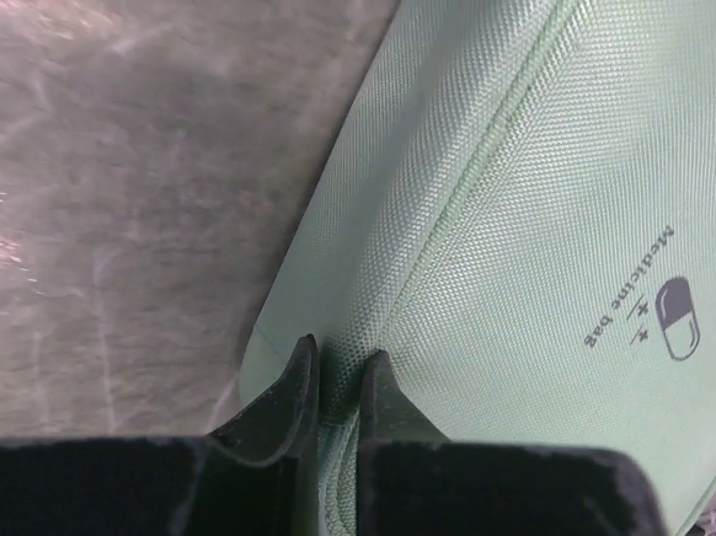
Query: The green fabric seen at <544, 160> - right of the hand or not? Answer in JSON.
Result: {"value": true}
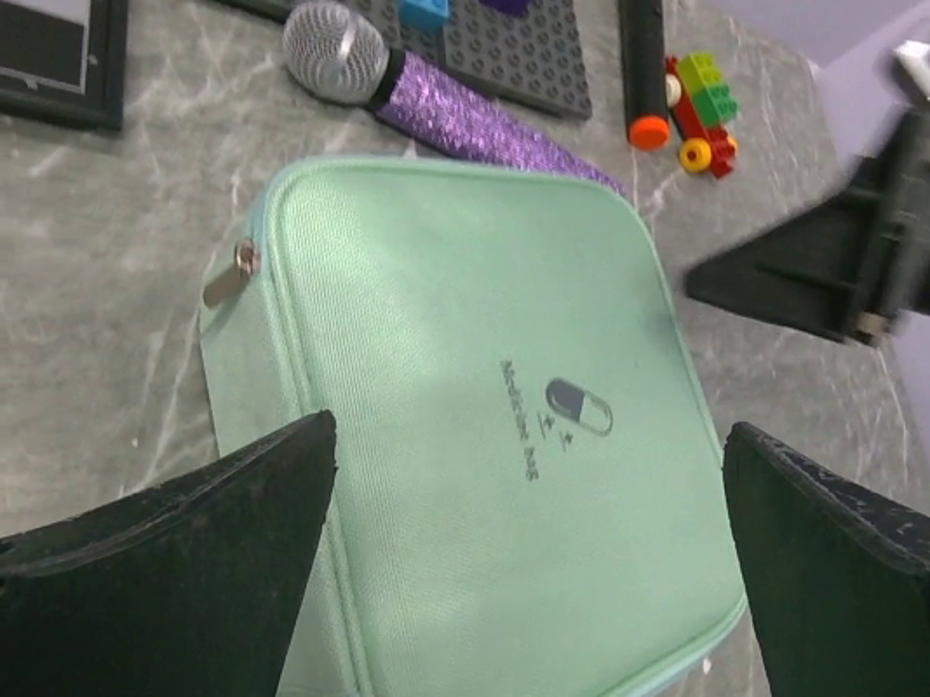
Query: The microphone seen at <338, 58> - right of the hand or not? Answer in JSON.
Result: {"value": false}
